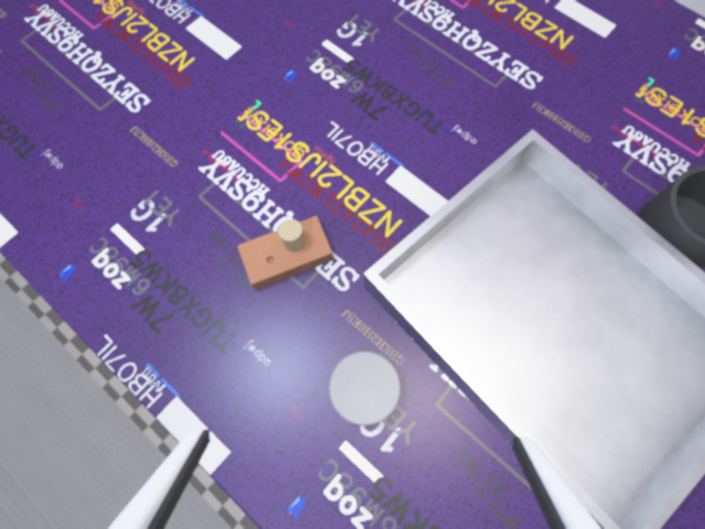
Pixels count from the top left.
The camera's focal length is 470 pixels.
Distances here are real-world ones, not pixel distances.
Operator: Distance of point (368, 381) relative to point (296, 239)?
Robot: 11 centimeters
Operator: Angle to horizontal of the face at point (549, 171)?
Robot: 90 deg
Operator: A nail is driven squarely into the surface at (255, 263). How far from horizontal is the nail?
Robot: 90 deg
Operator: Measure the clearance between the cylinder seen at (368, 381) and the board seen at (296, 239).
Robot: 8 centimeters
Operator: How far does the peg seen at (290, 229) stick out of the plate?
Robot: 2 centimeters
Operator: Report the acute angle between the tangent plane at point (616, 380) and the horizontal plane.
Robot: 0 deg
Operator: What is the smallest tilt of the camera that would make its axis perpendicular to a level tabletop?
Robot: 19 deg
